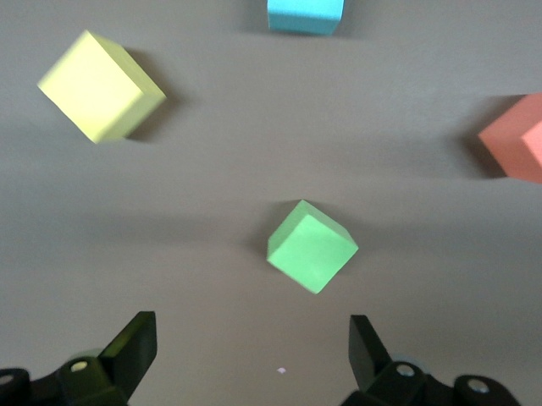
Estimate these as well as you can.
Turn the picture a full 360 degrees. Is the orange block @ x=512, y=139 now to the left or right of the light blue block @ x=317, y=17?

right

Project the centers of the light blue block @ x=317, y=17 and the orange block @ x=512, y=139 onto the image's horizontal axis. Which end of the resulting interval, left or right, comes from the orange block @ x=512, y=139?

right

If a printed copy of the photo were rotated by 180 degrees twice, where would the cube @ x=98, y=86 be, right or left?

left

